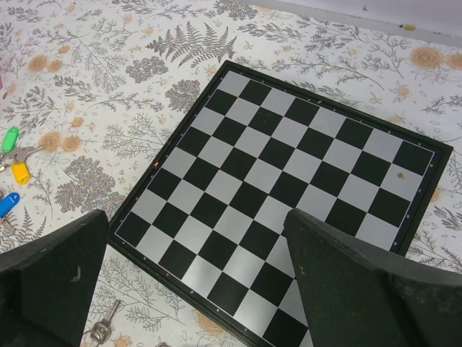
If a wiper moved rightward across the whole photo, which would it pass later, the silver key seen at (102, 329) or the yellow tag seen at (19, 168)?

the silver key

If this photo were rotated 180 degrees, which side of the yellow tag seen at (19, 168) would the silver key seen at (102, 329) be on: right or left?

left

